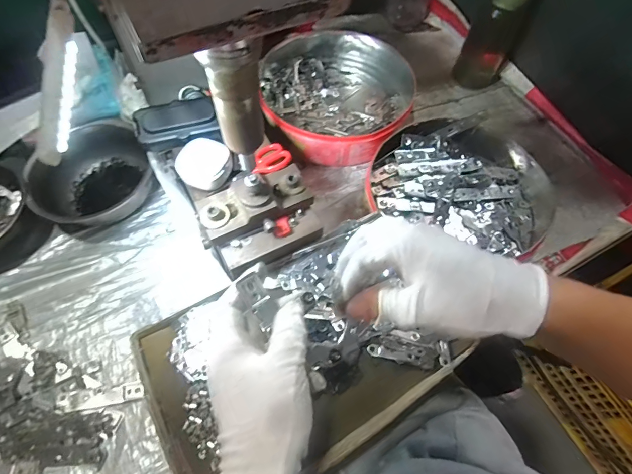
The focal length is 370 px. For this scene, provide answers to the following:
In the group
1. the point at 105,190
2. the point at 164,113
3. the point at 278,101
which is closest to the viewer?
the point at 164,113

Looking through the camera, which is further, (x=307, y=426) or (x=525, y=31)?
(x=525, y=31)

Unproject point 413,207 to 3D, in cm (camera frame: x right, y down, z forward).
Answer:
(13.6, -4.1, 51.8)

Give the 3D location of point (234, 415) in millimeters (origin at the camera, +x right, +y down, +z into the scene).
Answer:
(-50, 110, 228)

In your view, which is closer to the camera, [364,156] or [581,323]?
[581,323]

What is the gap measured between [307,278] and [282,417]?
0.193 metres

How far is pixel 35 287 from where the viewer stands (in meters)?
0.462

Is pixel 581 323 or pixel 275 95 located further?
pixel 275 95

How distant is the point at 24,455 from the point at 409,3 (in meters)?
0.894

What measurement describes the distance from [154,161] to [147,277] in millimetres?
151

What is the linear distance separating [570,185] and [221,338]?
0.573 m

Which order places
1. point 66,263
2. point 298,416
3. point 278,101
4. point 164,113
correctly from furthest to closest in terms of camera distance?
point 278,101, point 66,263, point 164,113, point 298,416

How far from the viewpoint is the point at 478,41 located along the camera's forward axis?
0.626 meters

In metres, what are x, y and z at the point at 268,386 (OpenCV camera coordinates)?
(-0.030, 0.094, 0.231)

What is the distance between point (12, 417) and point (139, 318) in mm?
150

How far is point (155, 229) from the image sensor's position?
0.514 metres

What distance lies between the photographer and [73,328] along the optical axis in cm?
44.3

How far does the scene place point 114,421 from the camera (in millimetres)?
399

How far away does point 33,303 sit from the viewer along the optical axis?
1.482ft

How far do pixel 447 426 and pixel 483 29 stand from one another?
0.606 meters

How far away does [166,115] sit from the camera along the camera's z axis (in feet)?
1.401

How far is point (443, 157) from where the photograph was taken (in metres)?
0.553

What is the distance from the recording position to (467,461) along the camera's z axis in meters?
0.452
